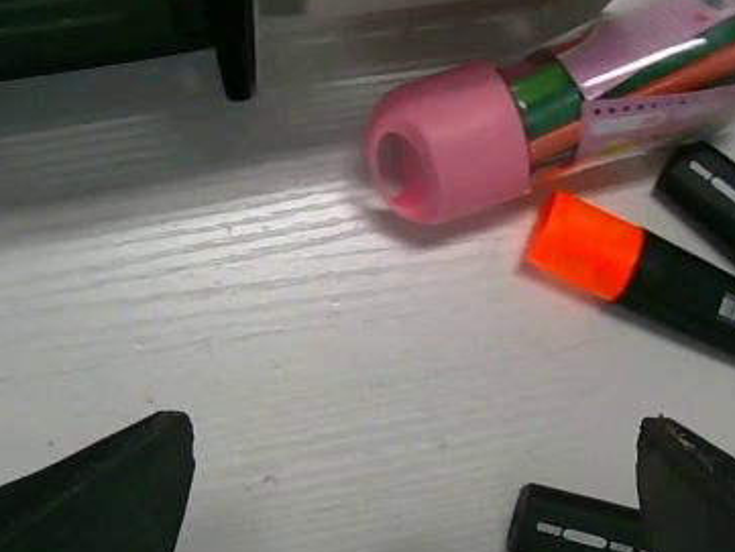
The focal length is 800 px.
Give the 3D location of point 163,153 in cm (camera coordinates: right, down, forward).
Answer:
(-6.1, -3.7, 25.4)

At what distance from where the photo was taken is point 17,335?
0.792 ft

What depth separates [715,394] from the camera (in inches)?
10.51

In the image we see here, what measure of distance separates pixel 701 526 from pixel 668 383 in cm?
16.9

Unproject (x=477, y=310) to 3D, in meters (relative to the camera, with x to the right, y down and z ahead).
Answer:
(0.036, 0.011, 0.260)

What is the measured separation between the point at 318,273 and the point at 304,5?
7.8cm

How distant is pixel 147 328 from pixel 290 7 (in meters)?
0.102

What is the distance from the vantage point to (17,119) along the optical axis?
0.819 feet

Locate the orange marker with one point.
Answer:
(668,280)

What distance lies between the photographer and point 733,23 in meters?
0.236

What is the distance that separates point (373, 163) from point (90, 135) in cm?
8.6

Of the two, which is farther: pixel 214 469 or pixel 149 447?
pixel 214 469

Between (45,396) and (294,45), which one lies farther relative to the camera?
(294,45)

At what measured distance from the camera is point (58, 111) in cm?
25.1

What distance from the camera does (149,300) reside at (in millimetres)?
247

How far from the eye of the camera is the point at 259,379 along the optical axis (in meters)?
0.248

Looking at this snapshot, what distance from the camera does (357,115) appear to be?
10.36 inches

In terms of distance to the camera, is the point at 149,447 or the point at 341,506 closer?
the point at 149,447
